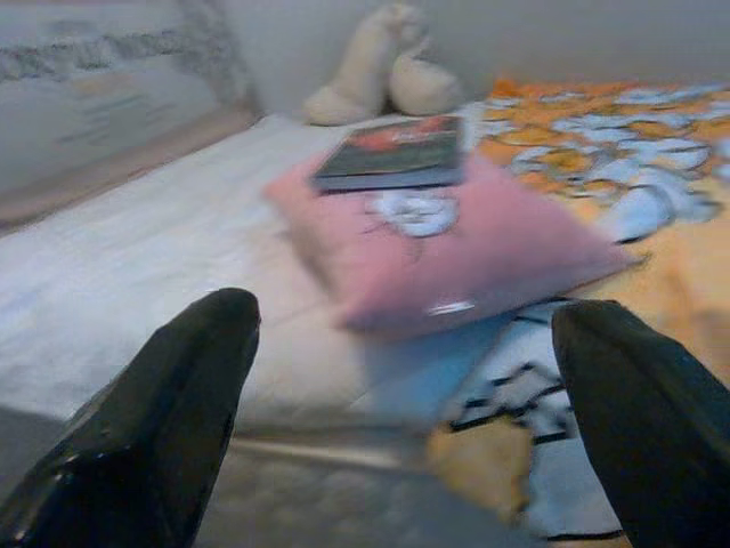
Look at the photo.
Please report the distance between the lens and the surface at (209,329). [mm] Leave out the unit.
79
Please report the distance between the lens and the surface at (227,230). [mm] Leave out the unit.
732
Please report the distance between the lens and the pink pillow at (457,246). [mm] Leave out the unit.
370
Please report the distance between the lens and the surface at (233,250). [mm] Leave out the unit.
660
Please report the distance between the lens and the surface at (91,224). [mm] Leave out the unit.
862
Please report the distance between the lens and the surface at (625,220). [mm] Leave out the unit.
474
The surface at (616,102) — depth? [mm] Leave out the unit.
1149
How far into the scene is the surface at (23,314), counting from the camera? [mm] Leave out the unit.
600
